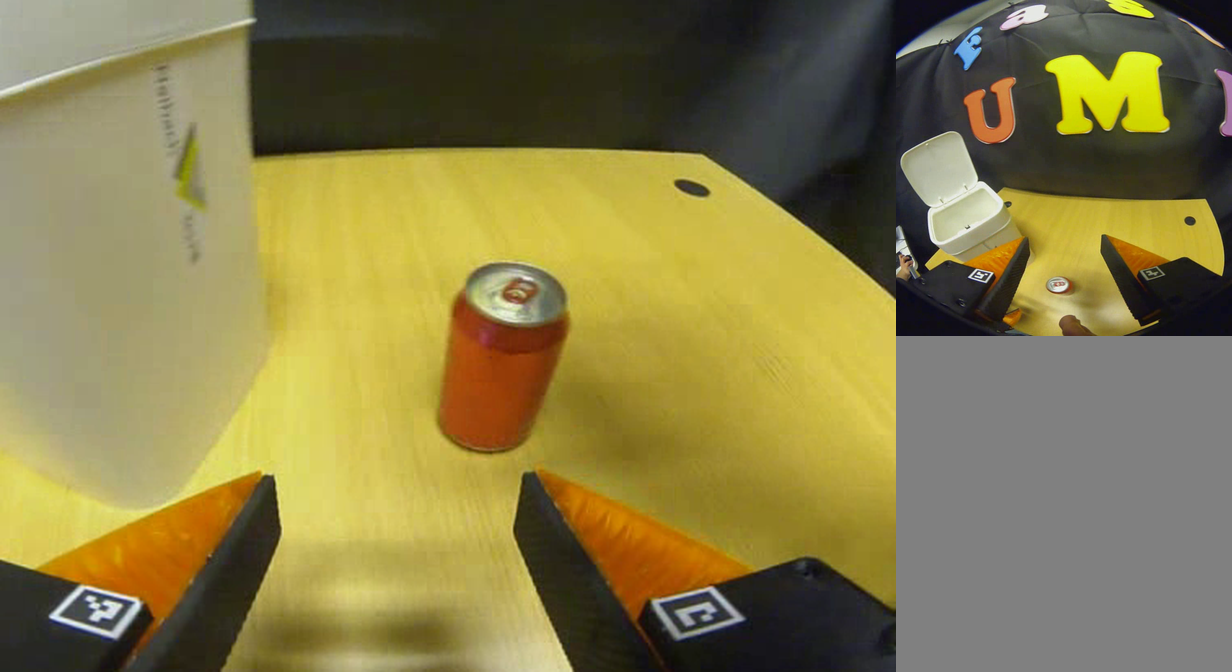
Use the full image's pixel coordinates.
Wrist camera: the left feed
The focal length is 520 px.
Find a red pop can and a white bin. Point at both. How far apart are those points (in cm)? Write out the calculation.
Red pop can: pixel (503, 358), depth ≈ 23.9 cm
White bin: pixel (56, 216), depth ≈ 14.1 cm
Gap in the image plane ≈ 17.2 cm
Depth gap = 23.9 - 14.1 = 9.8 cm
Total distance = √(gap in the image plane² + depth gap²) = √(17.2² + 9.8²) = 19.8 cm
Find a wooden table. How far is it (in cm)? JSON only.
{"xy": [772, 363], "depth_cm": 35.7}
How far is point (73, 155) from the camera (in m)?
0.141
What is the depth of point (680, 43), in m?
0.563
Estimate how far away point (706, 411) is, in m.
0.316
